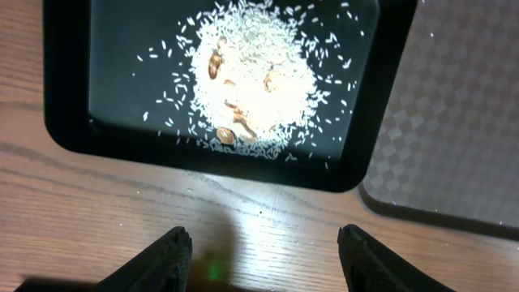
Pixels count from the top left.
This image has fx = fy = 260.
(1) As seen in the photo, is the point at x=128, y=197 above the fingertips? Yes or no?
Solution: Yes.
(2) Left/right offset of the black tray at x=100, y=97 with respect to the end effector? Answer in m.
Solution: 0.148m to the left or so.
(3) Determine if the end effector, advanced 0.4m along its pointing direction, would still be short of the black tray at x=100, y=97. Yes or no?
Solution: no
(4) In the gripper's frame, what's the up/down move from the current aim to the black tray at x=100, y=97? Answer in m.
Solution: 0.007m up in the wrist view.
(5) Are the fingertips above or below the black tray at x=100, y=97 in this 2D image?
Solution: The fingertips appear below the black tray at x=100, y=97 in the 2D image.
